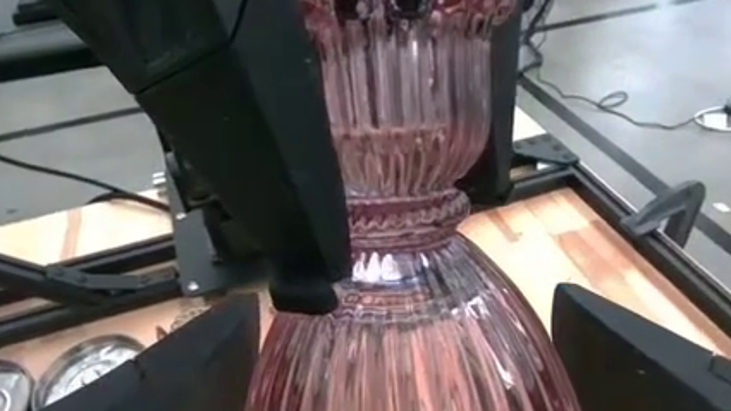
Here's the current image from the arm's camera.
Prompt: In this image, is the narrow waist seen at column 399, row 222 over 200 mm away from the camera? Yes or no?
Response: No

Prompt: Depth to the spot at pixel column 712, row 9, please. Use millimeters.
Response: The distance between the lens and the spot at pixel column 712, row 9 is 3089 mm.

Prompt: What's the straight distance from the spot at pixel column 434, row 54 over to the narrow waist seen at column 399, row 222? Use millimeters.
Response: The direct distance between the spot at pixel column 434, row 54 and the narrow waist seen at column 399, row 222 works out to 25 mm.

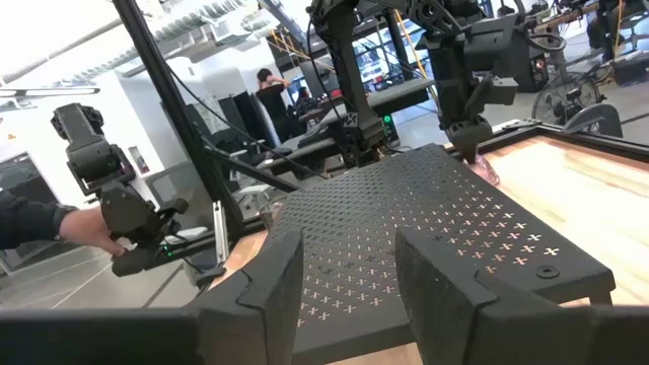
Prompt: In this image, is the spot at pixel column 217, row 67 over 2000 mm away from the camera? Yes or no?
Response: Yes

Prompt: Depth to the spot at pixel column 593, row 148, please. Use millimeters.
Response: The distance between the lens and the spot at pixel column 593, row 148 is 552 mm.

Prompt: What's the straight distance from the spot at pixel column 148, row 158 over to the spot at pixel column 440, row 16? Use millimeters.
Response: The direct distance between the spot at pixel column 148, row 158 and the spot at pixel column 440, row 16 works out to 5536 mm.

